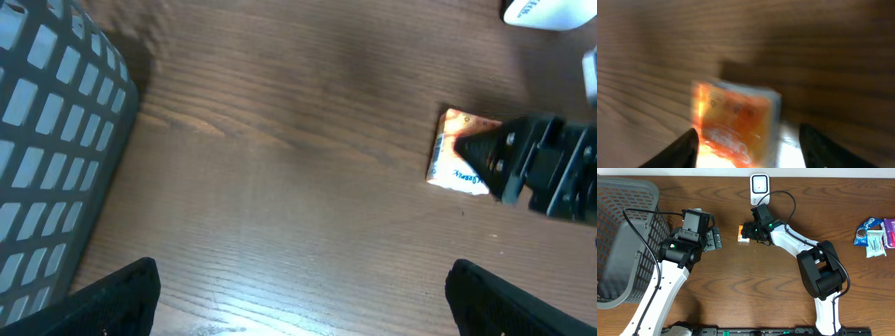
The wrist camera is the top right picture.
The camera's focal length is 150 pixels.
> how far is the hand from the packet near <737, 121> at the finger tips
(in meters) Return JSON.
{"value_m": 0.016}
